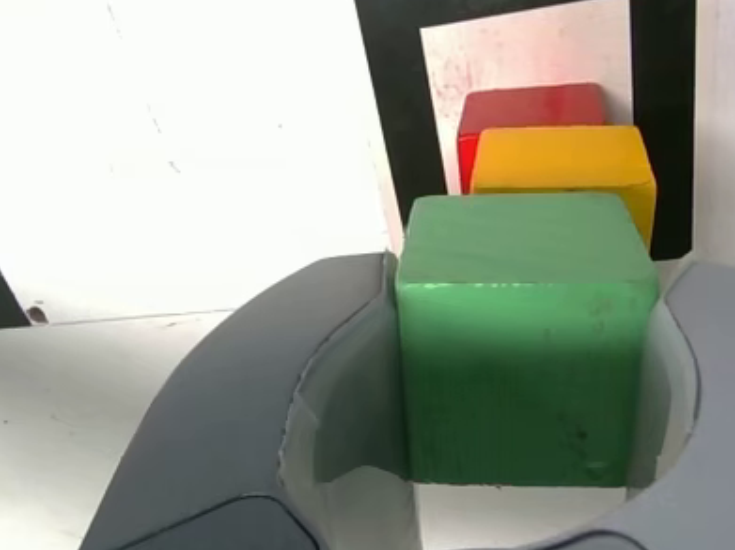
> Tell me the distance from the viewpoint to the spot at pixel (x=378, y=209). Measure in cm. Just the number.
26
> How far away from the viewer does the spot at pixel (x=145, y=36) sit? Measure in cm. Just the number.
25
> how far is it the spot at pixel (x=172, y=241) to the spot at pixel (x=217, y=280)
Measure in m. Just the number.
0.02
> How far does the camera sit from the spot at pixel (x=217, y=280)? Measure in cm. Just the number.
29
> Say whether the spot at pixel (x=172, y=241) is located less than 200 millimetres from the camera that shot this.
No.
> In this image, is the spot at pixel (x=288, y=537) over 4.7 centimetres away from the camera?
Yes.
